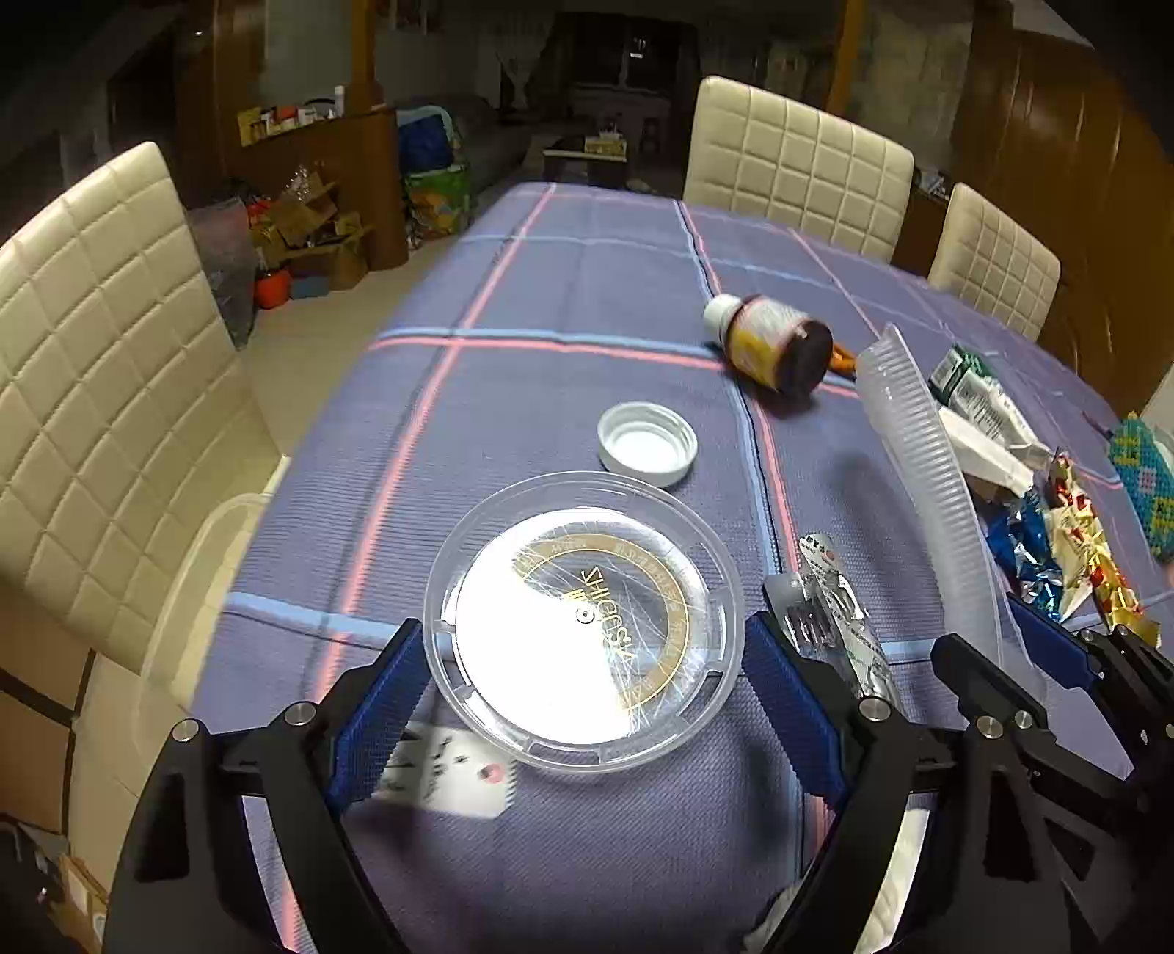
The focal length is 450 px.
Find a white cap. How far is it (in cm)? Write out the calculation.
Location: (646, 444)
Edge pixels: (596, 425), (696, 458)
Apparent span = sqrt((696 - 596)**2 + (458 - 425)**2) = 105 px
Real span ~ 4.3 cm
Distance = focal length * real span / apparent span = 450 * 4.3 / 105 = 18.4 cm
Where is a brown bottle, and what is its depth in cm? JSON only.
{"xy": [773, 344], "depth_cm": 19.3}
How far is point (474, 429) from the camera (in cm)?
19.2
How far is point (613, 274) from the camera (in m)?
0.301
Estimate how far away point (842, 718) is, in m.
0.068
